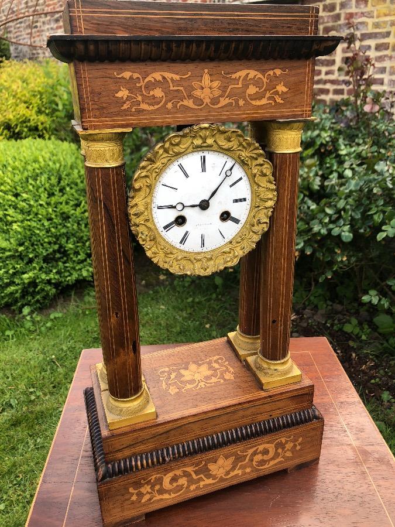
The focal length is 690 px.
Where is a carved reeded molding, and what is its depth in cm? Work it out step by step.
Location: (187, 48)
Endpoints: (47, 46), (342, 39)
Size in the image = sqrt((342 - 47)^2 + (46 - 39)^2) = 295 px
Actual size ≈ 24.4 cm
Depth = focal length * actual size / size in the image = 690 * 24.4 / 295 = 57.1 cm
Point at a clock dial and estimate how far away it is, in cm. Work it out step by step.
Location: (201, 200)
Endpoints: (171, 245), (231, 157)
Size in the image = sqrt((231 - 171)^2 + (245 - 157)^2) = 107 px
Actual size ≈ 9.8 cm
Depth = focal length * actual size / size in the image = 690 * 9.8 / 107 = 63.2 cm
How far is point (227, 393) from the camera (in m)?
0.708
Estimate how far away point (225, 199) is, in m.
0.640
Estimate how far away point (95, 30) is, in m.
0.550
